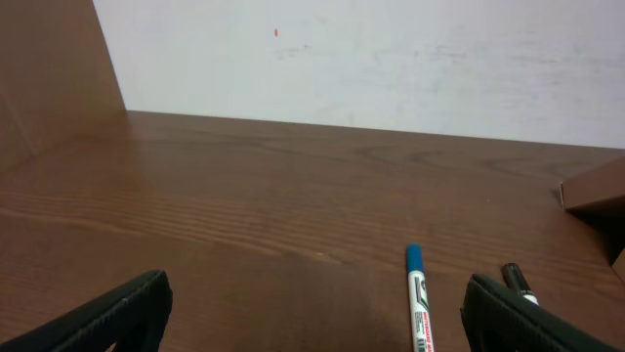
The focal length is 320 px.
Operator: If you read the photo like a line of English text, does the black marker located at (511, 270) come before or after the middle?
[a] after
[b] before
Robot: a
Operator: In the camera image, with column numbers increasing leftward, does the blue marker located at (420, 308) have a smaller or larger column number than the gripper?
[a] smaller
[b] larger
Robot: a
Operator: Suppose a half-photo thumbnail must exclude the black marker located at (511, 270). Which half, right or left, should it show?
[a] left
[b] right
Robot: a
